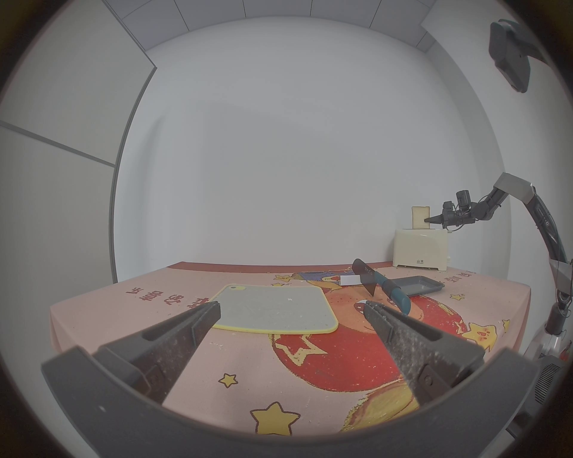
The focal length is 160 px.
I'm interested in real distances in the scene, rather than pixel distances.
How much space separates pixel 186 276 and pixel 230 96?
931 millimetres

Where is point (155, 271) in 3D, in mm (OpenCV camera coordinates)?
(-495, 163, 467)

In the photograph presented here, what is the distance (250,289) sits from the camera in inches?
15.10

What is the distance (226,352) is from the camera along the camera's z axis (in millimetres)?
162

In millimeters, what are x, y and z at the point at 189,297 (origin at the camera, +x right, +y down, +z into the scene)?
(-230, 164, 316)

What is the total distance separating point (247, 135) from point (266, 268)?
24.66 inches

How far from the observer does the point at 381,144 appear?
0.68 metres

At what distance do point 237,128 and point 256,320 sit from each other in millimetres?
808

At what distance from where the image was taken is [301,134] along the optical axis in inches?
26.55

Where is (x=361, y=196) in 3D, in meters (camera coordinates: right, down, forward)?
(0.351, -0.150, 0.676)

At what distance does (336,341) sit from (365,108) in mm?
1044

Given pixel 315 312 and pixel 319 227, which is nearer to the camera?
pixel 315 312

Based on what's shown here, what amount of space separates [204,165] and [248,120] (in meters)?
0.31

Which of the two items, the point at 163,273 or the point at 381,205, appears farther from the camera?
the point at 381,205

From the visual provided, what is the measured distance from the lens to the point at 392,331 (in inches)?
2.58

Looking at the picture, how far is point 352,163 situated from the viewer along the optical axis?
67.6cm

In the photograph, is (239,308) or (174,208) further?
(174,208)

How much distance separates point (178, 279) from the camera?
42.5 cm

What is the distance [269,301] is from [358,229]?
0.53 meters

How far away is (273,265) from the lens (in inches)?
26.10

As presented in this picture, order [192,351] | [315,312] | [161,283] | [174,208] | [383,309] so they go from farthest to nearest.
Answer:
[174,208] > [161,283] > [315,312] > [383,309] > [192,351]

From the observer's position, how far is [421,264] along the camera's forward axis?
1.591 ft

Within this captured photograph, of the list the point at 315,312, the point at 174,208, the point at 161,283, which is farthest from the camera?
the point at 174,208
